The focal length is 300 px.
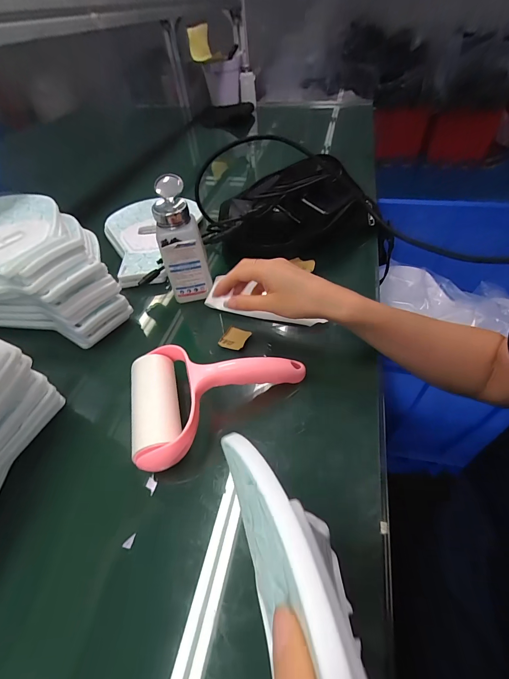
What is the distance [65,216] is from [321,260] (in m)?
0.399

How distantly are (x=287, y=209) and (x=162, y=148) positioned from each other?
105.0 cm

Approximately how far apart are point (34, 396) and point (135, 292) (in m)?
0.219

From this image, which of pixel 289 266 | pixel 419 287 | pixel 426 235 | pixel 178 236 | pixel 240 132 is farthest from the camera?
pixel 240 132

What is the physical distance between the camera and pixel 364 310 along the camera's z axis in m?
0.297

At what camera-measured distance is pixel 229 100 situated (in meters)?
1.118

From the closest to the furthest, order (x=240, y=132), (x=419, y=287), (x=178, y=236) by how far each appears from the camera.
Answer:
(x=178, y=236), (x=419, y=287), (x=240, y=132)

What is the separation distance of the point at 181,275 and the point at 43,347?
0.231 m

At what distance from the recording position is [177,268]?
38.4 centimetres

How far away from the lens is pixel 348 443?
286 mm

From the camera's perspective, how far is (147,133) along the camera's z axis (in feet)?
3.849

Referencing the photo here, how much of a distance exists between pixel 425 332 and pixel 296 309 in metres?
0.140

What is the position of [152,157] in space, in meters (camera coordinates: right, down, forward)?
(-0.423, -0.759, 1.274)

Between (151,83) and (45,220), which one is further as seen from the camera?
(151,83)

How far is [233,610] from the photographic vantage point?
214 millimetres

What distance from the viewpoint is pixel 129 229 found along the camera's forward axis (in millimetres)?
545

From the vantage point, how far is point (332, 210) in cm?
45.1

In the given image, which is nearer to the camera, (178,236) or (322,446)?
(322,446)

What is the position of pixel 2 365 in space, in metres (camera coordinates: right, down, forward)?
(-0.196, 0.020, 0.246)

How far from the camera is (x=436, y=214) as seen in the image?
0.716 m

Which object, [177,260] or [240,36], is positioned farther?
[240,36]

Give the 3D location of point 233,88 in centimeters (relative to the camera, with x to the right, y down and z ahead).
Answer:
(-6.9, -87.4, 104.5)

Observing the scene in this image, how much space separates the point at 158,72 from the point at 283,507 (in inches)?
55.88
